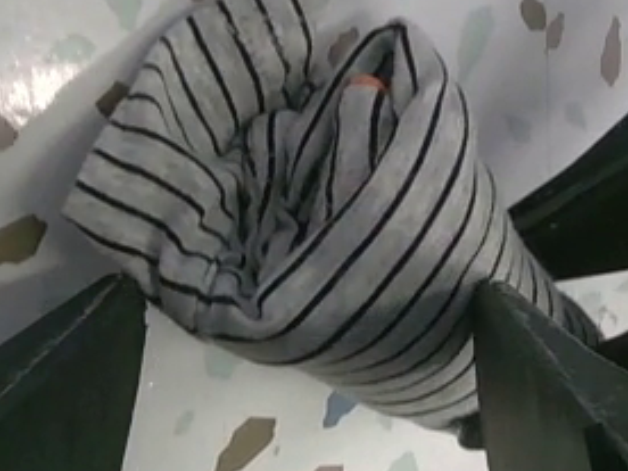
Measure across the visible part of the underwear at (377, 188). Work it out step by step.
Actual size ≈ 5.8 cm
Edge pixels: (218, 343), (466, 102)
Size in the image = √((466 − 218)² + (343 − 102)²) = 346 px
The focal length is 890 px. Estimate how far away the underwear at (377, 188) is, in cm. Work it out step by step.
Distance from the camera = focal length × actual size / size in the image = 890 × 5.8 / 346 = 14.9 cm
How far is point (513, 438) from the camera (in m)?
0.115
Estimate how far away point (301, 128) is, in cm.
15.9
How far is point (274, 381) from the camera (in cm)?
19.5
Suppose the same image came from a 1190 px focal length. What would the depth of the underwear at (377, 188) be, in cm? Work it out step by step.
Distance from the camera = focal length × actual size / size in the image = 1190 × 5.8 / 346 = 19.9 cm
